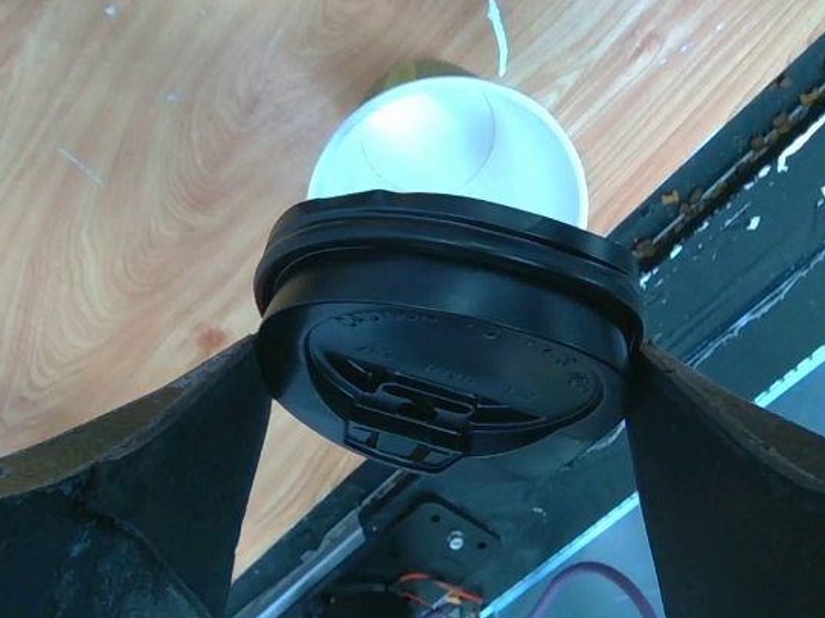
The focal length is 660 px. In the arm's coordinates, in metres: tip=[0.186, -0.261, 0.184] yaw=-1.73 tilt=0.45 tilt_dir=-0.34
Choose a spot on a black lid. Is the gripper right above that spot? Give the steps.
Black lid: pixel (453, 328)
Going straight down, the gripper lands at: (447, 347)
Gap right in the picture ≈ -0.003 m
Gap up in the picture ≈ 0.022 m
Picture right, in the arm's axes = (cos(yaw), sin(yaw)) = (cos(-1.73), sin(-1.73)) = (-0.159, -0.987)
Picture up, in the arm's axes = (-sin(yaw), cos(yaw)) = (0.987, -0.159)
Move = gap right × picture right + gap up × picture up = -0.003 × (-0.159, -0.987) + 0.022 × (0.987, -0.159) = (0.022, -0.001) m
New position = tip + move = (0.186, -0.261) + (0.022, -0.001) = (0.208, -0.262) m
Length of the move = √(0.022² + (-0.001)²) = 0.022 m
Lined up (within 0.02 m)? 0.022 ≥ 0.02, so no
